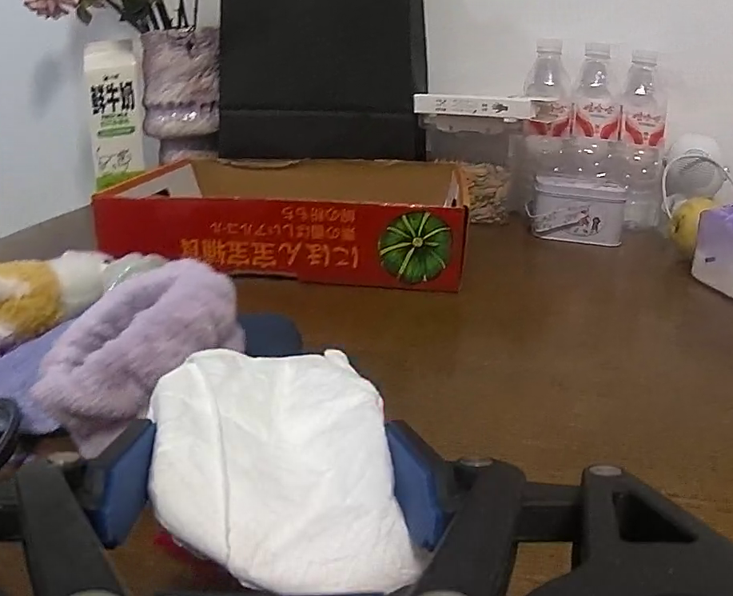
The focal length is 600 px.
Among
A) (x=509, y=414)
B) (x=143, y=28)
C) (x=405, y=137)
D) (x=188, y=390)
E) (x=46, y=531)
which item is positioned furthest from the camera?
(x=143, y=28)

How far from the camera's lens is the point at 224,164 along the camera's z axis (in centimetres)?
68.9

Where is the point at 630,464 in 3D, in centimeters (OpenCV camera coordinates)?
(13.4, 8.1, 26.9)

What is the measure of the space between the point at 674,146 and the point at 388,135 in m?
0.357

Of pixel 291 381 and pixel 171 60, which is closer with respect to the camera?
pixel 291 381

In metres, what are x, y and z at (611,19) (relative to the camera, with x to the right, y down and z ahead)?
(0.324, -0.344, 0.651)

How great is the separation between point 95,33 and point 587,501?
100.8cm

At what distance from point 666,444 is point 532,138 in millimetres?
478

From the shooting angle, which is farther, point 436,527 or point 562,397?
point 562,397

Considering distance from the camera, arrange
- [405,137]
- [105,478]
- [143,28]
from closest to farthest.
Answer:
[105,478]
[405,137]
[143,28]

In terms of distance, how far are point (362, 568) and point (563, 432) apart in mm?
217

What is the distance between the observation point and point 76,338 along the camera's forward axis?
22.9cm

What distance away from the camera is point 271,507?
11.3 cm

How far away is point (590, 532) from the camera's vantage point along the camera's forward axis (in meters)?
0.075

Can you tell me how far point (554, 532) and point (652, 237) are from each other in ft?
2.169

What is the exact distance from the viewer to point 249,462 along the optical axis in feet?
0.392

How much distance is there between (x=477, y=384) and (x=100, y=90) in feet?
2.059

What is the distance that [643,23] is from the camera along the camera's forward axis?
64.1 centimetres

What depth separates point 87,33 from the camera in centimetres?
84.5

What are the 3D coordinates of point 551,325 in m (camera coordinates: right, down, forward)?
(0.137, 0.020, 0.426)

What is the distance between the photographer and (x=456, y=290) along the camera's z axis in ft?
1.567

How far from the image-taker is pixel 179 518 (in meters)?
0.110

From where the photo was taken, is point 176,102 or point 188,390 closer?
point 188,390
